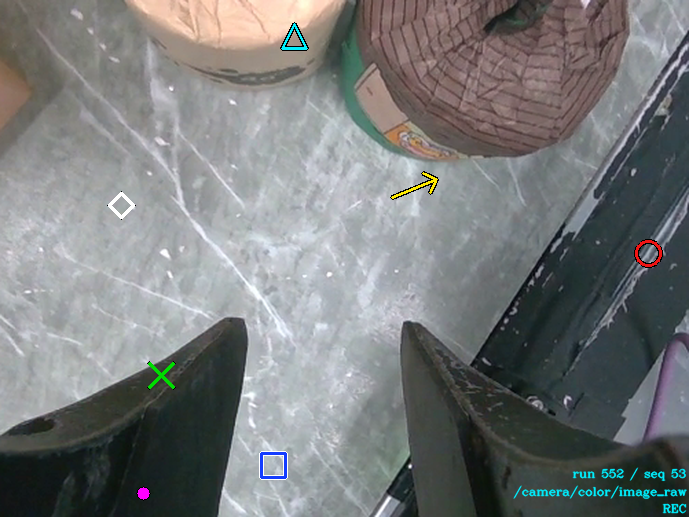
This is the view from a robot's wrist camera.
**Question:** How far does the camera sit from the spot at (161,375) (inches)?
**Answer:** 4.1 in

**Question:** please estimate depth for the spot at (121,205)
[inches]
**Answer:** 12.8 in

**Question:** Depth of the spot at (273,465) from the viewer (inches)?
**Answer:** 14.1 in

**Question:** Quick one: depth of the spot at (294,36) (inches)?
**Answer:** 8.9 in

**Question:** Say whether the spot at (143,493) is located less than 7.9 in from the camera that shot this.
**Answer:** yes

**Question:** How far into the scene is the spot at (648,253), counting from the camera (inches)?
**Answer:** 14.9 in

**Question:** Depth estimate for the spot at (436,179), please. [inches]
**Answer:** 13.9 in

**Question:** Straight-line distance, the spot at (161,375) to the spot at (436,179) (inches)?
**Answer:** 10.9 in

